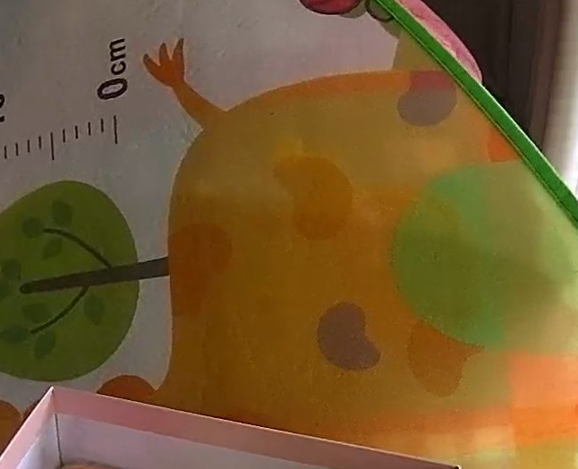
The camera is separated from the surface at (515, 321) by 0.365 m.
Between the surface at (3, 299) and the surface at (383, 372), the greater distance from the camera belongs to the surface at (3, 299).
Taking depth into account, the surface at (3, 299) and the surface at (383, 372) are 0.261 m apart.
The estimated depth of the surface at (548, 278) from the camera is 0.369 m.
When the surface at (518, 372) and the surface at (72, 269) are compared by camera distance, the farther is the surface at (72, 269).
